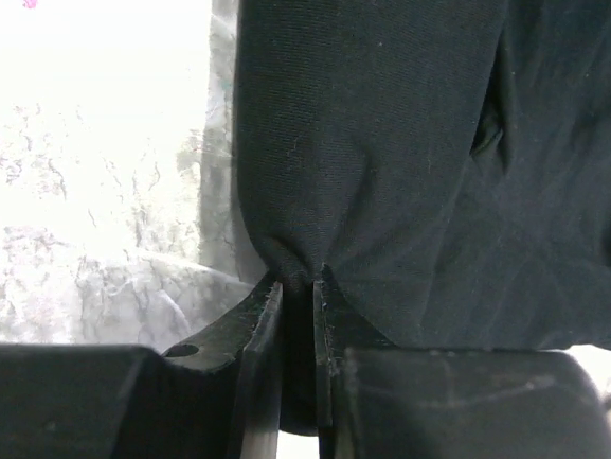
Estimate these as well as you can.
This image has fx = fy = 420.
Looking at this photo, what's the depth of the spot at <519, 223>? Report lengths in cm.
19.8cm.
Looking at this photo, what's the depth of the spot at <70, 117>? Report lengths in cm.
11.9cm.
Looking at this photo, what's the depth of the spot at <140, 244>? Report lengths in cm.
13.8cm.
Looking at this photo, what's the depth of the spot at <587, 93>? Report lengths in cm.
19.4cm.
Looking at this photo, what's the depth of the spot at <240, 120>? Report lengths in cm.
13.4cm.
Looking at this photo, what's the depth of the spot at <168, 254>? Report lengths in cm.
14.3cm.
